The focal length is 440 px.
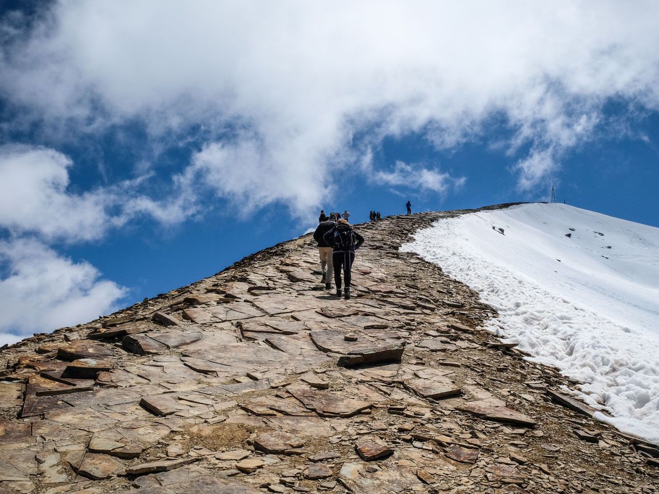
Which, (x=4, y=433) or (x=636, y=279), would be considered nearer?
(x=4, y=433)

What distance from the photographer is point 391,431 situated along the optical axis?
6253 mm

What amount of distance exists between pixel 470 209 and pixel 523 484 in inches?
2058

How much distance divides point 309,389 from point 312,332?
117 inches

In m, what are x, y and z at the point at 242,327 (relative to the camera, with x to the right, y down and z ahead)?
(-2.02, 1.92, 10.55)

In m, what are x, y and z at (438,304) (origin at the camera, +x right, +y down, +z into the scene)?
(3.56, 1.89, 13.86)

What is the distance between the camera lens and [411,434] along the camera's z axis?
6194 mm

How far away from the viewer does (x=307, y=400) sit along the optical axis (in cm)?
713

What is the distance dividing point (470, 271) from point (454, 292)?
3.00 m

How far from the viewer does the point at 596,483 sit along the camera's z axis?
5.47 meters

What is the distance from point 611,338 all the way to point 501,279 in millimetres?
6107

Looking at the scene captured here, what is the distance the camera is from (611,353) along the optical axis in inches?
372

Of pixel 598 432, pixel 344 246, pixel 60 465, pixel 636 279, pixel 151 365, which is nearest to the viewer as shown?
pixel 60 465

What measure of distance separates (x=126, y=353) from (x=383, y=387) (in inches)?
197

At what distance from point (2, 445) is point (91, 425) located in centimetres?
91

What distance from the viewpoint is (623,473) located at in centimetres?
579

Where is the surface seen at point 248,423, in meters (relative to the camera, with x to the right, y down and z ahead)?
(-1.13, 2.53, 6.31)

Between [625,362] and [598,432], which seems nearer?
[598,432]

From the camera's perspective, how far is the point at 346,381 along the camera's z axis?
26.1 ft

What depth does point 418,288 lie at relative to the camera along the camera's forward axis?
613 inches

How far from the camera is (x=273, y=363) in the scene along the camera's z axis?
8723 millimetres

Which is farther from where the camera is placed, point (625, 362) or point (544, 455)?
point (625, 362)

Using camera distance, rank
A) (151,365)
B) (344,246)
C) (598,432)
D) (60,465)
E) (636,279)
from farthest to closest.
1. (636,279)
2. (344,246)
3. (151,365)
4. (598,432)
5. (60,465)
